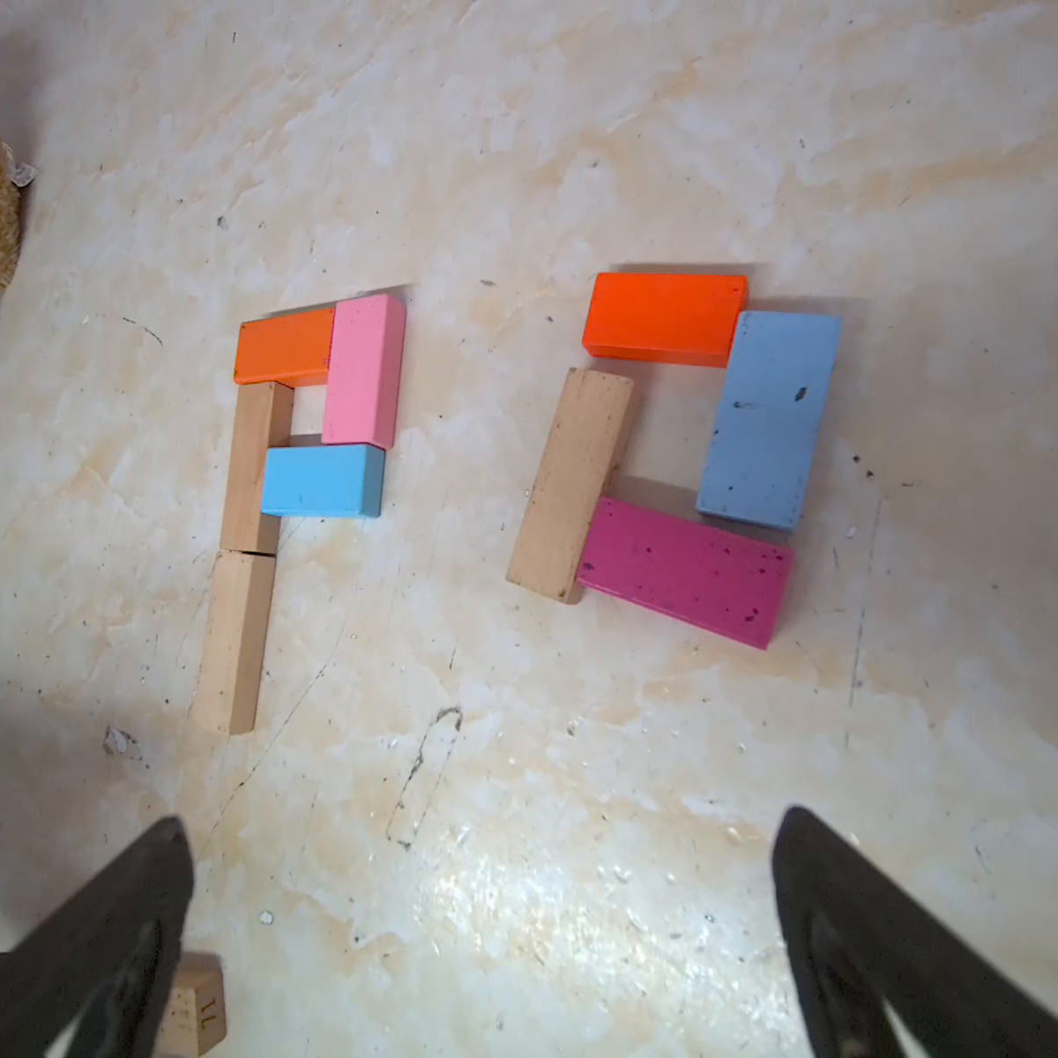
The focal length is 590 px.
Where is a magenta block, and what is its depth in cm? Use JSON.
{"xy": [703, 575], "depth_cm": 18.1}
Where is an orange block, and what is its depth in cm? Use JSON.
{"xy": [655, 317], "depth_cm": 20.0}
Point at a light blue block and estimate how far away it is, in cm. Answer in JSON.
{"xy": [326, 479], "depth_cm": 25.5}
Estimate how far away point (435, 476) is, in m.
0.246
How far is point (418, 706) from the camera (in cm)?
23.6
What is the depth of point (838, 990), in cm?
7.5
